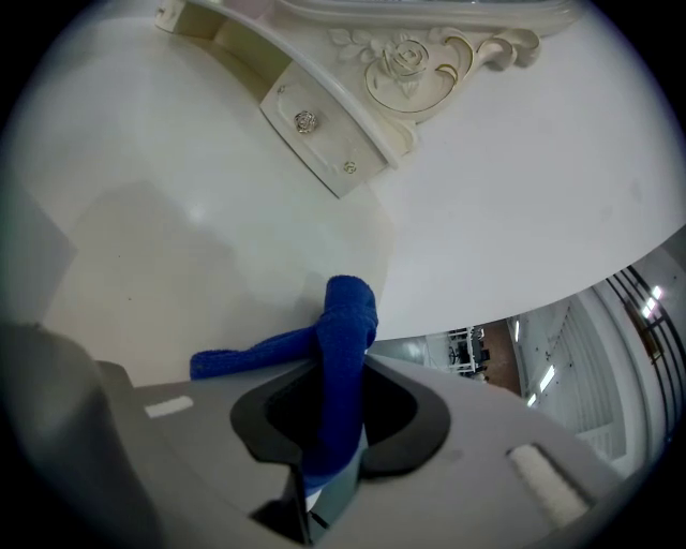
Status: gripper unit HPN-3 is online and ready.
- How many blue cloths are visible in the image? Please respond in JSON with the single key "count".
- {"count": 1}
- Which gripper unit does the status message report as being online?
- The status message reports that gripper unit HPN-3 is online.
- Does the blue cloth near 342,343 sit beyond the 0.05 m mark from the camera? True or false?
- true
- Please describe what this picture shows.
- A gripper holds a blue cloth against a pale surface, near ornate cream furniture with carved floral decoration, with part of a larger room visible at the right.
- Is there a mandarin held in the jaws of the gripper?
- No, the gripper is not holding a mandarin.
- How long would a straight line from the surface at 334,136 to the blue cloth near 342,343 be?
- roughly 0.187 m
